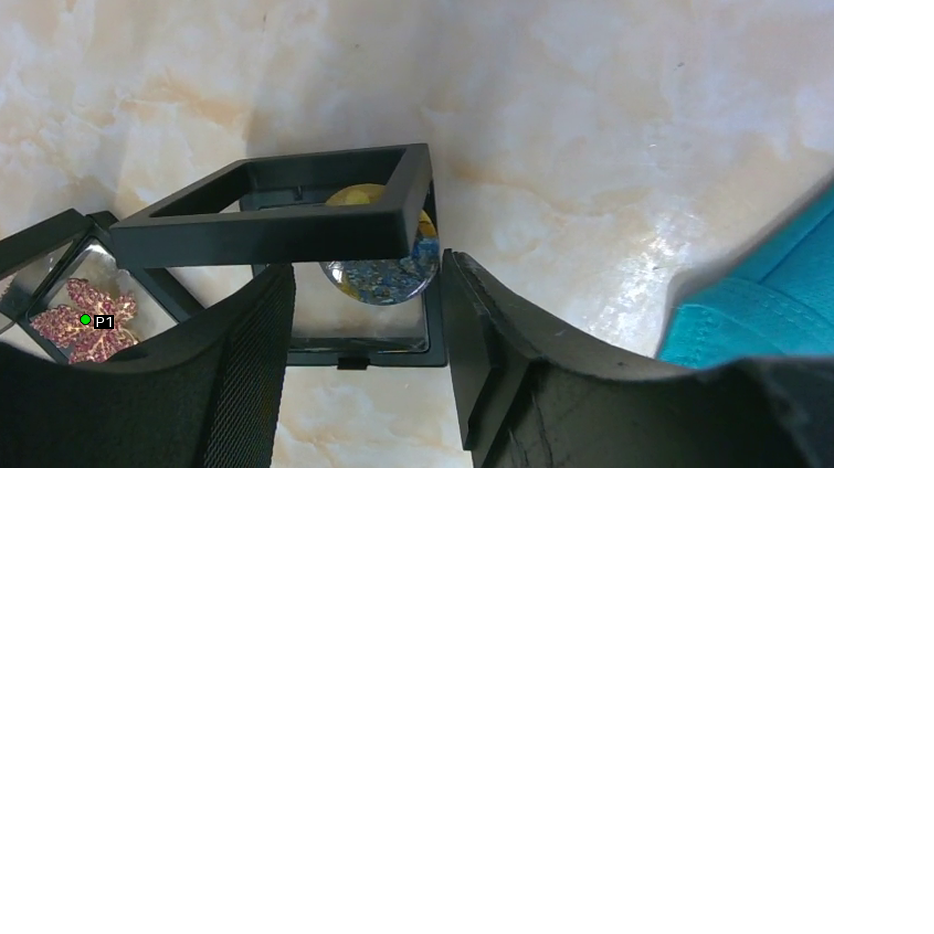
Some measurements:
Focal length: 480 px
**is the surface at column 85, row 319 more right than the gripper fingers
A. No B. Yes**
A

